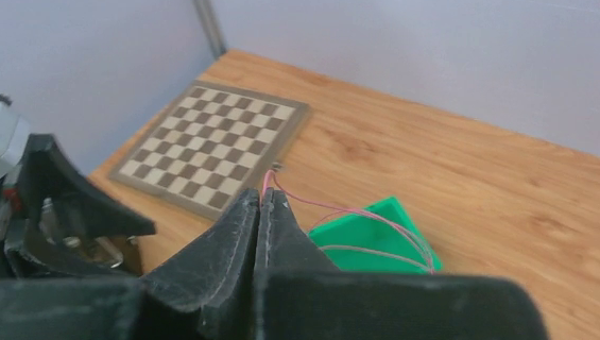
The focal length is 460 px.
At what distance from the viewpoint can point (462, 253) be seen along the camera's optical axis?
0.65 meters

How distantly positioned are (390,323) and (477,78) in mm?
771

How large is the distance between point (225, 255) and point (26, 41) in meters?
0.81

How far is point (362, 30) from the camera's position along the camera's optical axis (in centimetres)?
80.1

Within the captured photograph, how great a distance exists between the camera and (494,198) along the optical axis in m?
0.69

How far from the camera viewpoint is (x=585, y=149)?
71.4cm

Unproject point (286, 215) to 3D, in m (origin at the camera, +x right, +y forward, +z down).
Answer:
(-0.004, 0.115, 0.011)

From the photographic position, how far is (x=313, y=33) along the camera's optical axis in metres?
0.88

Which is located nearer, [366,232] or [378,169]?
[366,232]

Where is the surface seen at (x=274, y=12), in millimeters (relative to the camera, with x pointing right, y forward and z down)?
(-52, 899, -317)

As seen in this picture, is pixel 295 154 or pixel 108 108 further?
pixel 108 108

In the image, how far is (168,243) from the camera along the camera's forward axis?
738 mm

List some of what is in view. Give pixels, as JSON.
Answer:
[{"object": "strand", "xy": [397, 226]}]

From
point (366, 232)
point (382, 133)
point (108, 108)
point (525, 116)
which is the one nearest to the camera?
point (366, 232)

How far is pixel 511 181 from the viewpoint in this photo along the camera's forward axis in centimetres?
70.6

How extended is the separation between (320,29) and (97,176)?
51.6 centimetres

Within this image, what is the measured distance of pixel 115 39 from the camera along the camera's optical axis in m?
0.86

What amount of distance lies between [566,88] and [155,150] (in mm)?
685
